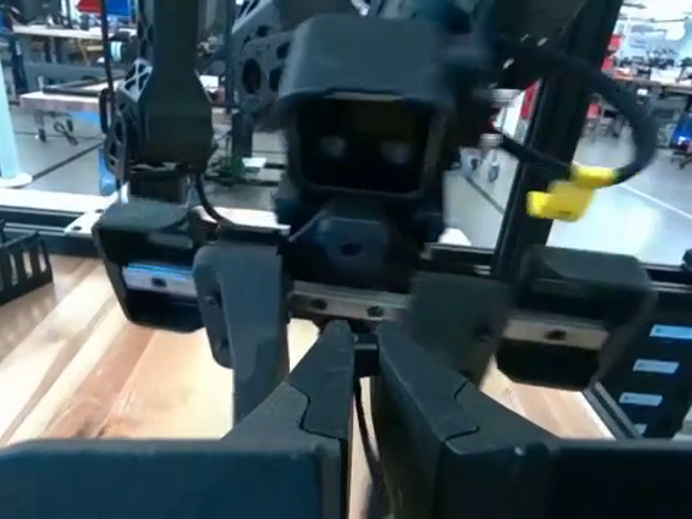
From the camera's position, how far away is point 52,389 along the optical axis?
27.8 cm

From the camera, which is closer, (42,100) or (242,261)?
(242,261)

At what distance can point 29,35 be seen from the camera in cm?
339.0

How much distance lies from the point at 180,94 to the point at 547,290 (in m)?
0.351

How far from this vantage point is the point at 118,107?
39.7 cm

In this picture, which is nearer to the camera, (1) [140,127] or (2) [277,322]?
(2) [277,322]

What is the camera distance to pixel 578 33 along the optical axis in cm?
38.5

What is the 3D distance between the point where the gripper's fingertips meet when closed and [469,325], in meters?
0.048

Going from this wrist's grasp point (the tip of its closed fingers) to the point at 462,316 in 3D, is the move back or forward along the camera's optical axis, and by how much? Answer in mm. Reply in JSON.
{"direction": "forward", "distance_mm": 33}

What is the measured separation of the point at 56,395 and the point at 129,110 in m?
0.238

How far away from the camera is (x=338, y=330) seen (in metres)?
0.100

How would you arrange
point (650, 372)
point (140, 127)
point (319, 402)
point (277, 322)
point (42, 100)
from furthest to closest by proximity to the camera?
point (42, 100), point (650, 372), point (140, 127), point (277, 322), point (319, 402)

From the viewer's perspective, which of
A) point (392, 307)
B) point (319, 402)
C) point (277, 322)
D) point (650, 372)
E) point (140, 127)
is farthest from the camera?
point (650, 372)

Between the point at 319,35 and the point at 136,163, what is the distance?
327mm

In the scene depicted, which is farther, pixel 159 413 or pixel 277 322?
pixel 159 413

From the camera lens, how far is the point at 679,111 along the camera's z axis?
4.605m

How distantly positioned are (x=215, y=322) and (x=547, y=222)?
37.4 centimetres

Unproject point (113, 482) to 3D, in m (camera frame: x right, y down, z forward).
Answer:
(-0.018, 0.017, 0.034)

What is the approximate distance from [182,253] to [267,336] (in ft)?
0.179

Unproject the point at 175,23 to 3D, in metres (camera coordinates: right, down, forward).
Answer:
(-0.138, -0.190, 0.368)

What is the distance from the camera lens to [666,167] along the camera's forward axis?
16.711ft

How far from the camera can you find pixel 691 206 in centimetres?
388.5

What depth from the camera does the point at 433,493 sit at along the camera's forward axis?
0.062 m

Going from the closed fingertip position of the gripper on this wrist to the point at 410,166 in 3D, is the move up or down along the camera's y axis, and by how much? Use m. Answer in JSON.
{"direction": "up", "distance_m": 0.050}

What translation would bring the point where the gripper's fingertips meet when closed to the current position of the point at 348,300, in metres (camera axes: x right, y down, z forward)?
(-0.002, -0.006, 0.053)

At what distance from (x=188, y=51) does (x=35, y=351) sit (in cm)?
26.3

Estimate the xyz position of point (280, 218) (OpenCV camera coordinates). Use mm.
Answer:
(-24, -15, 167)
